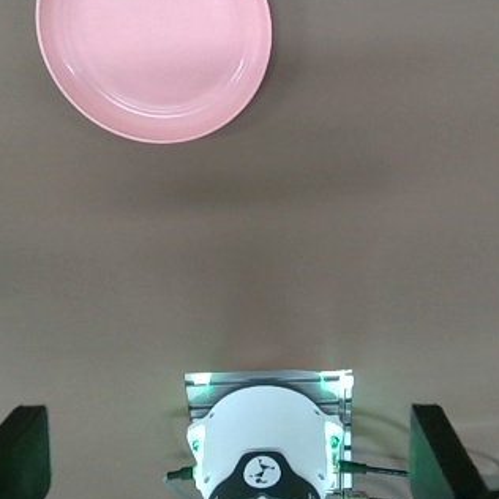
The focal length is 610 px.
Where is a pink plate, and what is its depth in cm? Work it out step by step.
Location: (155, 26)
Edge pixels: (37, 25), (270, 25)
Apparent span = 270 - 37 = 233 px
Physical span ≈ 19.7 cm
Distance = focal length · physical span / apparent span = 610 · 19.7 / 233 = 51.6 cm
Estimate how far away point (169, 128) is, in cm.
56.5
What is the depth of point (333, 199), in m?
0.611
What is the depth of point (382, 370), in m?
0.708
